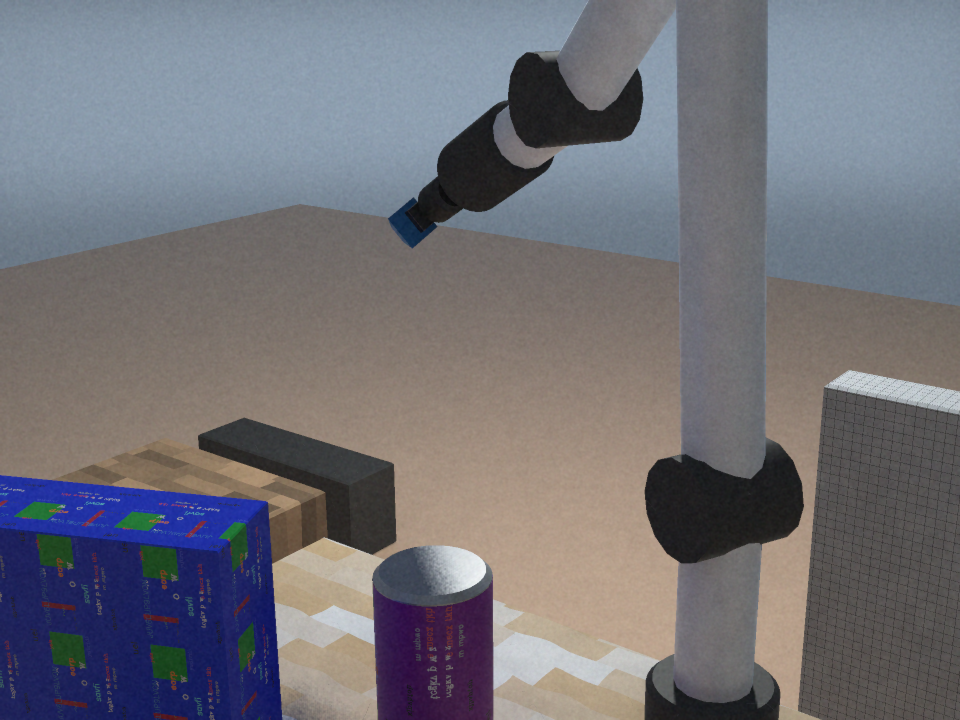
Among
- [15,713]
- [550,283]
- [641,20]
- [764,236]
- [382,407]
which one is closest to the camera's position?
[15,713]

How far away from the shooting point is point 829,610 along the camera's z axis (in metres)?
1.861

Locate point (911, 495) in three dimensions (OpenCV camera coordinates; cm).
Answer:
(59.7, 18.8, 173.6)

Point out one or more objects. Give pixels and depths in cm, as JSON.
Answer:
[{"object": "can", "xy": [433, 635], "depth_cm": 74.2}]

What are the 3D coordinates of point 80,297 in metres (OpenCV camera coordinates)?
(-1.597, -0.250, 5.013)

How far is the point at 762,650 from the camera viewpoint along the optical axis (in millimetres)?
2443

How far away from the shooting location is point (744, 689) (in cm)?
76.7

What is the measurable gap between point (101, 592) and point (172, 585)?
40 mm

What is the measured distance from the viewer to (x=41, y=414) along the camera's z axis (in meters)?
3.736

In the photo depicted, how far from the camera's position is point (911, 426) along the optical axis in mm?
1711

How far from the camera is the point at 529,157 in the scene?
0.891 meters

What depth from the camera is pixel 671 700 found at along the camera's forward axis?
765mm

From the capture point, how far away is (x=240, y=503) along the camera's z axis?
641mm

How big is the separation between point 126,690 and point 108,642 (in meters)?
0.027

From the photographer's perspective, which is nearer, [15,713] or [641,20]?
[15,713]

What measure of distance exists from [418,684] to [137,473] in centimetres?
137.4

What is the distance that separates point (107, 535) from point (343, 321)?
4067 mm
